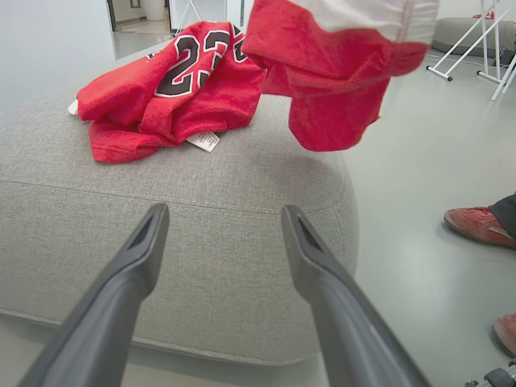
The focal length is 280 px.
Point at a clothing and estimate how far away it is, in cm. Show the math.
Location: (182, 94)
Opposite edges: (159, 52), (185, 139)
Size in pixels = √((185 − 159)² + (139 − 52)²) = 91 px
Actual size ≈ 9.3 cm
Distance from the camera = focal length × actual size / size in pixels = 280 × 9.3 / 91 = 28.6 cm
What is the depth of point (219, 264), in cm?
27.1
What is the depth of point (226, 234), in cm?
26.6
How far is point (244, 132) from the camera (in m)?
0.331
